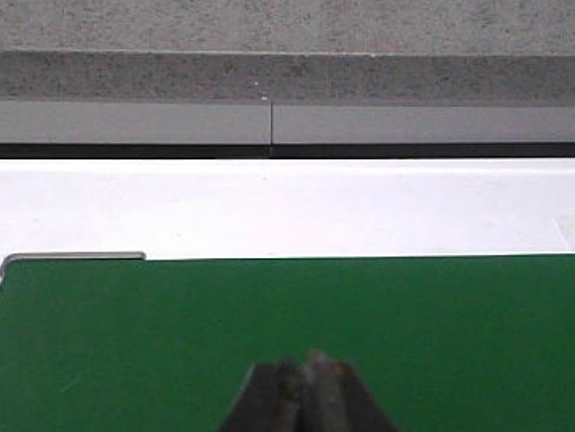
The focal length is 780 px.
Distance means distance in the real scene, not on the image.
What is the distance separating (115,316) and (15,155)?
27.9 cm

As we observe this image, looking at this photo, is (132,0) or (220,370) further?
(132,0)

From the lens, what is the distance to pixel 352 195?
0.60 meters

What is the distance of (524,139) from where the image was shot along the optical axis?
0.64m

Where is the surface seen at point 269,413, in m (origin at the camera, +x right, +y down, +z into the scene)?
(-0.002, 0.023, 0.092)

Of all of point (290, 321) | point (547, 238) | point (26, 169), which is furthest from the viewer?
point (26, 169)

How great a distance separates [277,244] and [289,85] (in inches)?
4.92

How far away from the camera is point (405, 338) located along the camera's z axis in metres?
0.40

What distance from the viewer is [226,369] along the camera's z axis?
382 millimetres

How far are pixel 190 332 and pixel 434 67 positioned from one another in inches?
11.70

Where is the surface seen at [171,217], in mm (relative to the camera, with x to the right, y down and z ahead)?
(-86, 1, 579)

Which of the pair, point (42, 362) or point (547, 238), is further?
point (547, 238)

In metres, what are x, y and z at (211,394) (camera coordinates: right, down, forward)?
(-0.036, 0.085, 0.370)

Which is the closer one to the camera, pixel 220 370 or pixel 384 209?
pixel 220 370

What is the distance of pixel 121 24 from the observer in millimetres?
606

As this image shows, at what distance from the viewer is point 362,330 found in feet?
1.32

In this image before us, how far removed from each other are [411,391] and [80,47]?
0.36m

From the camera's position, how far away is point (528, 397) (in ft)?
1.21

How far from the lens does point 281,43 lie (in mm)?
588

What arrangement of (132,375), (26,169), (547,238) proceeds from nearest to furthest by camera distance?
1. (132,375)
2. (547,238)
3. (26,169)

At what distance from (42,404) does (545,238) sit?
37.2 centimetres

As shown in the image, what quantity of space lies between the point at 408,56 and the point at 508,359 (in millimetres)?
269

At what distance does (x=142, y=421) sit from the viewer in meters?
0.36
